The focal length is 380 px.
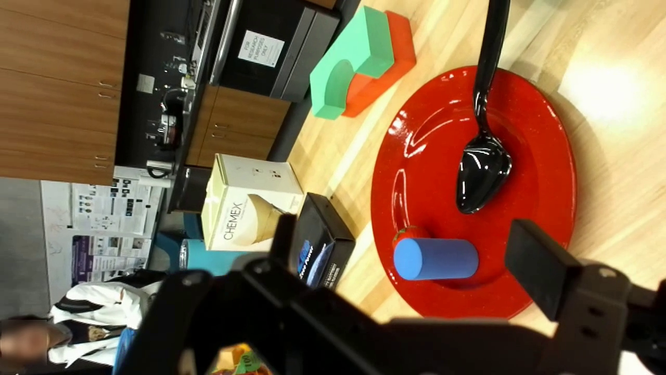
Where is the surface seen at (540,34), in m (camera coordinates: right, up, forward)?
(0.186, 0.138, 0.343)

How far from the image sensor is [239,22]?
2577 millimetres

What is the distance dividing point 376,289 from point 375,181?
15.6 centimetres

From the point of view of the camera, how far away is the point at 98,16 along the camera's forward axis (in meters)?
2.533

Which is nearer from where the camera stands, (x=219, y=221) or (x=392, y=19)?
(x=392, y=19)

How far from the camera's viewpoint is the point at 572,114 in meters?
0.313

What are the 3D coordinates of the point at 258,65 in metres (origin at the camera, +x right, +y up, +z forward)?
(-0.567, 0.919, 2.880)

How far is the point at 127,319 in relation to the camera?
2.138 m

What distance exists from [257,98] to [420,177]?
9.577ft

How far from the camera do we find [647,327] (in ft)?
0.366

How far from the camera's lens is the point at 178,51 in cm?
306.7

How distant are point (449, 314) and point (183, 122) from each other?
11.029 ft

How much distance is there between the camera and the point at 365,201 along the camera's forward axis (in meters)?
0.558

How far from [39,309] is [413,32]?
6576mm

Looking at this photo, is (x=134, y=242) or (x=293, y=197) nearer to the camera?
(x=293, y=197)

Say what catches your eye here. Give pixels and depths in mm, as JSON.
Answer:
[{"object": "tabletop", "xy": [624, 183], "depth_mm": 276}, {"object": "spoon", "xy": [481, 174], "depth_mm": 354}, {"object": "plate", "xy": [541, 172], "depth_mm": 317}]

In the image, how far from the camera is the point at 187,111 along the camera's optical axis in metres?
3.191

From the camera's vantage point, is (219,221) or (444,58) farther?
(219,221)
